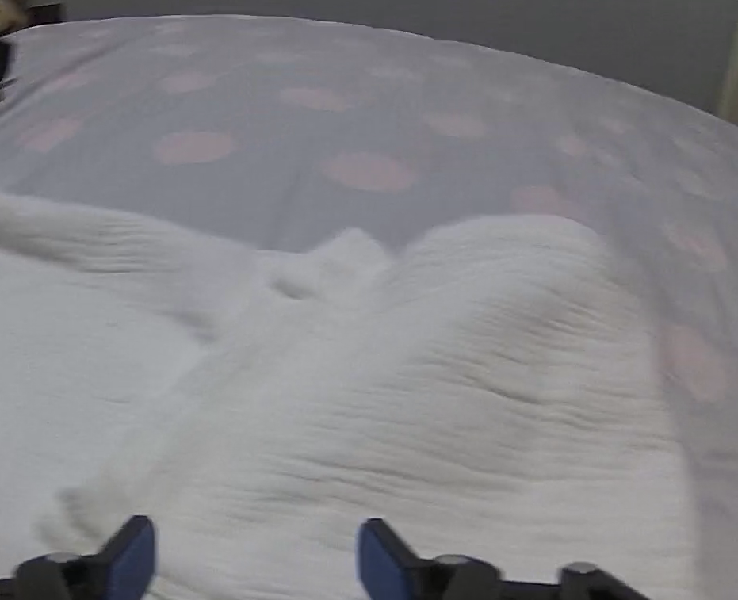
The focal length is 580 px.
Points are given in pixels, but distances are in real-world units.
Q: dist the spot at (322, 576) to the spot at (92, 412)? A rough figure will do.
A: around 12 cm
Q: The spot at (27, 539) is it farther from camera than the spot at (636, 226)?
A: no
Q: How far off is the spot at (322, 576) from whoever took this picture? A rough figure will do.
A: around 19 cm
Q: In this picture, how far from the camera is the spot at (316, 177)? A rough figure will do.
A: around 44 cm
